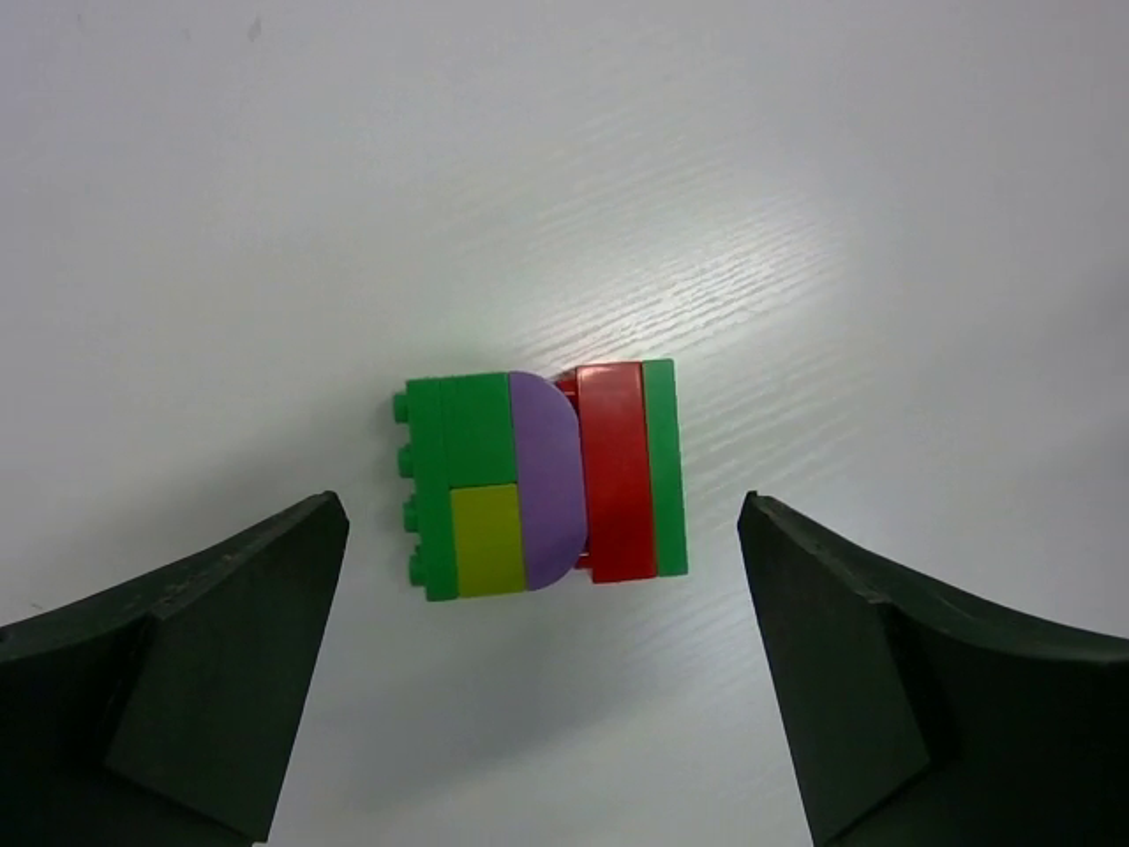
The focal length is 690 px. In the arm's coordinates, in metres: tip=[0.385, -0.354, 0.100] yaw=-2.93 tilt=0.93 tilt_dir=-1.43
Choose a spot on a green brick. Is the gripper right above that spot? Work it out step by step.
Green brick: at (660, 397)
Going straight down, the gripper lands at: (530, 498)
Gap right in the image ≈ 0.037 m
Gap up in the image ≈ 0.029 m
Image right, in the arm's axes = (cos(yaw), sin(yaw)) = (cos(-2.93), sin(-2.93)) = (-0.978, -0.210)
Image up, in the arm's axes = (-sin(yaw), cos(yaw)) = (0.210, -0.978)
Move = gap right * image right + gap up * image up = 0.037 * (-0.978, -0.210) + 0.029 * (0.210, -0.978) = (-0.030, -0.036) m
Goal = tip + move = (0.385, -0.354) + (-0.030, -0.036) = (0.355, -0.390) m
Length of the move = sqrt((-0.030)^2 + (-0.036)^2) = 0.047 m
Lined up (within 0.02 m)? 0.047 >= 0.02, so no
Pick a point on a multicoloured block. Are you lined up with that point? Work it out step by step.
Multicoloured block: at (542, 477)
Going straight down, the gripper lands at: (530, 498)
Gap right in the image ≈ 0.003 m
Gap up in the image ≈ 0.006 m
Image right, in the arm's axes = (cos(yaw), sin(yaw)) = (cos(-2.93), sin(-2.93)) = (-0.978, -0.210)
Image up, in the arm's axes = (-sin(yaw), cos(yaw)) = (0.210, -0.978)
Move = gap right * image right + gap up * image up = 0.003 * (-0.978, -0.210) + 0.006 * (0.210, -0.978) = (-0.002, -0.006) m
Goal = tip + move = (0.385, -0.354) + (-0.002, -0.006) = (0.383, -0.360) m
Length of the move = sqrt((-0.002)^2 + (-0.006)^2) = 0.006 m
Lined up (within 0.02 m)? 0.006 < 0.02, so yes
